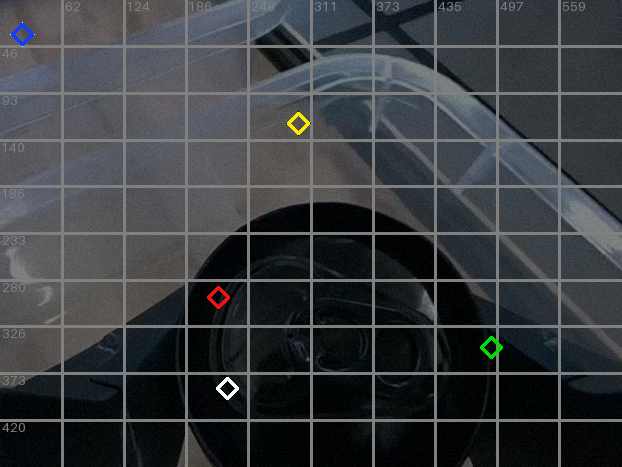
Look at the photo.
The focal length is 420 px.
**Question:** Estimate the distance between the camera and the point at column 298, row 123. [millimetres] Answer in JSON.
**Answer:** {"estimate_mm": 324}

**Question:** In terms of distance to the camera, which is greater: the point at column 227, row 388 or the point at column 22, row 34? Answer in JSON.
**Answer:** {"estimate": "point at column 22, row 34"}

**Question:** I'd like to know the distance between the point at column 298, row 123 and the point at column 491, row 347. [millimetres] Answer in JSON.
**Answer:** {"estimate_mm": 270}

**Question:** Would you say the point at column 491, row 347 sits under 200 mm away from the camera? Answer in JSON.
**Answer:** {"estimate": true}

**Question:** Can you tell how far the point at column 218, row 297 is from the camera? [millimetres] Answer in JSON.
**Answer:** {"estimate_mm": 82}

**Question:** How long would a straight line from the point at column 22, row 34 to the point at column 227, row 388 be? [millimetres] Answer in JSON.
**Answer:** {"estimate_mm": 405}

